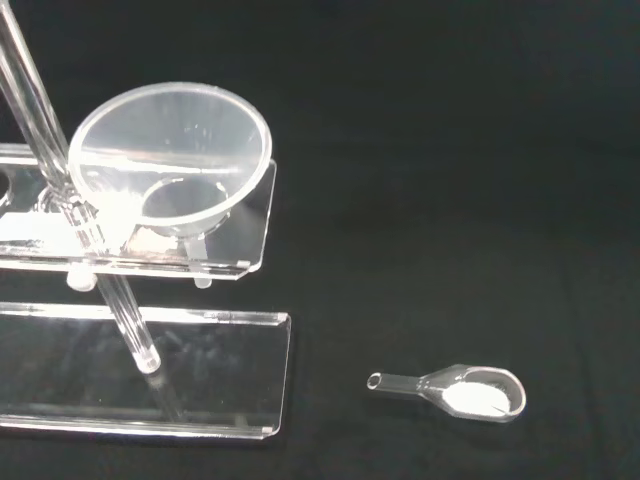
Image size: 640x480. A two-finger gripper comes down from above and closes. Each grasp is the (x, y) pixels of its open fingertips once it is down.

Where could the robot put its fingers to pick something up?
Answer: [[466, 356], [479, 423]]

